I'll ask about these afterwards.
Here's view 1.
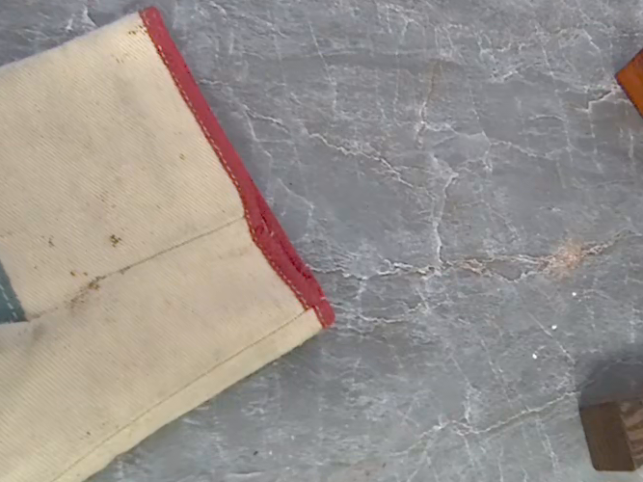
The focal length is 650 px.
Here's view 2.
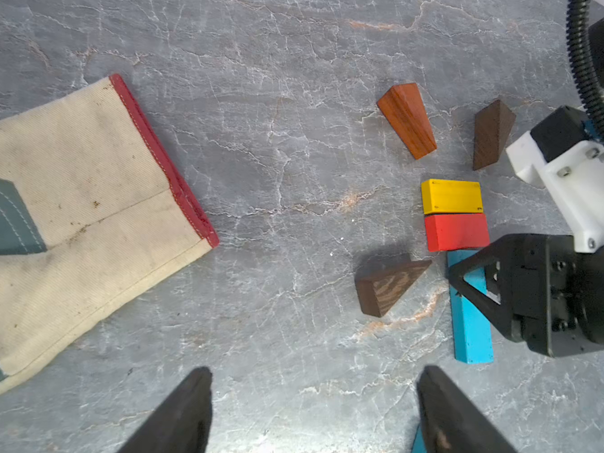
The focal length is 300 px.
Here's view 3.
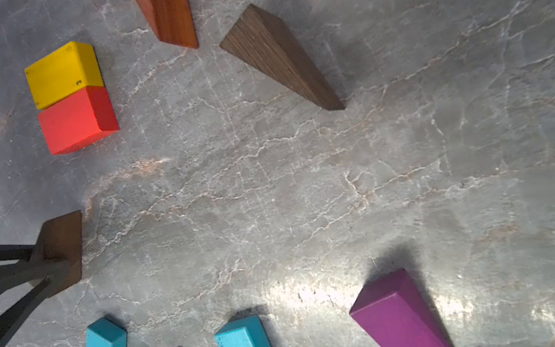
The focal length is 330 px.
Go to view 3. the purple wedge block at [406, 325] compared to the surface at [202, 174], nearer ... The purple wedge block at [406, 325]
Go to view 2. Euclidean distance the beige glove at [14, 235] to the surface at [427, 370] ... 0.230 m
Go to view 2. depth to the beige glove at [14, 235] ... 0.184 m
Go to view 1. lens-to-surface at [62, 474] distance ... 0.215 m
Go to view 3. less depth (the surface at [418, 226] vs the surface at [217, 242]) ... The surface at [418, 226]
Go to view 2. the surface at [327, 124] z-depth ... 0.265 m
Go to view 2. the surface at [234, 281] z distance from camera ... 0.225 m
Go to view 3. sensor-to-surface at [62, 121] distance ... 0.259 m
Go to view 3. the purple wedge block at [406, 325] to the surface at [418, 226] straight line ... 0.047 m
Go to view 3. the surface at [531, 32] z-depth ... 0.131 m
